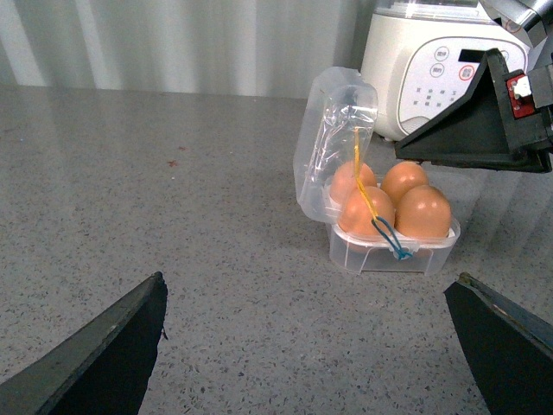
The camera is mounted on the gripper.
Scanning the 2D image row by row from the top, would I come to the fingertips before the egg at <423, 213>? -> no
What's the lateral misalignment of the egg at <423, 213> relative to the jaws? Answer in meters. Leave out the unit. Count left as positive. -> -0.099
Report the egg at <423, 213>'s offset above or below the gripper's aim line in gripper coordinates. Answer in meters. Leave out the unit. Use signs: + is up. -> -0.057
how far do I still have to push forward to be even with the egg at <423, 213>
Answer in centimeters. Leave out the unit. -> 13.9
